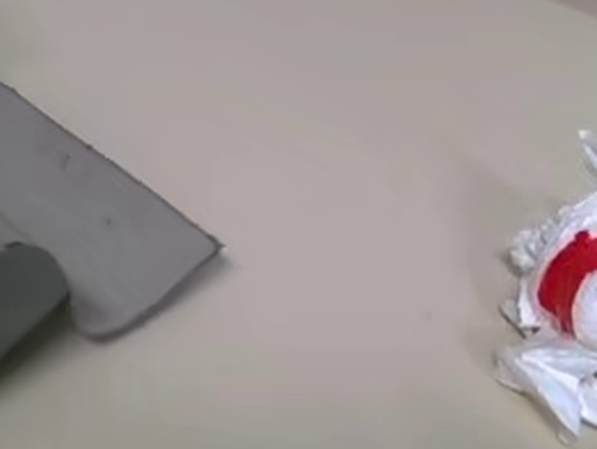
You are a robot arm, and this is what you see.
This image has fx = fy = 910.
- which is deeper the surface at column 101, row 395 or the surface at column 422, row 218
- It would be the surface at column 422, row 218.
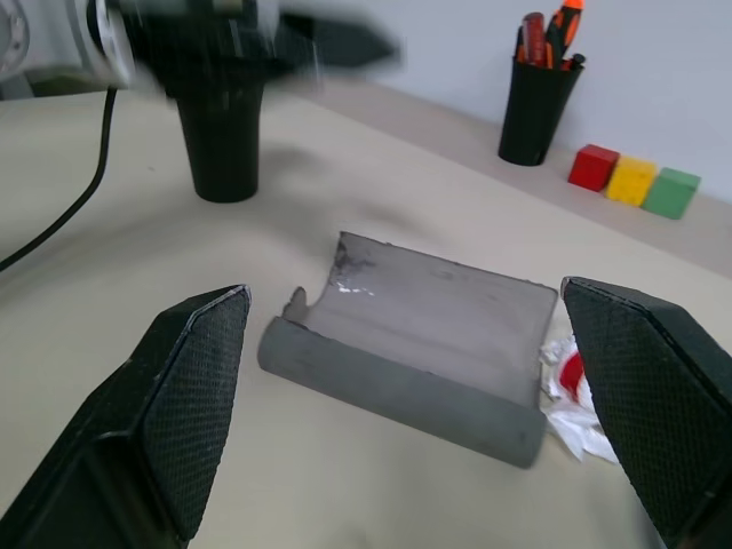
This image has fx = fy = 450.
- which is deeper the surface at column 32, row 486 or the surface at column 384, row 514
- It would be the surface at column 384, row 514.
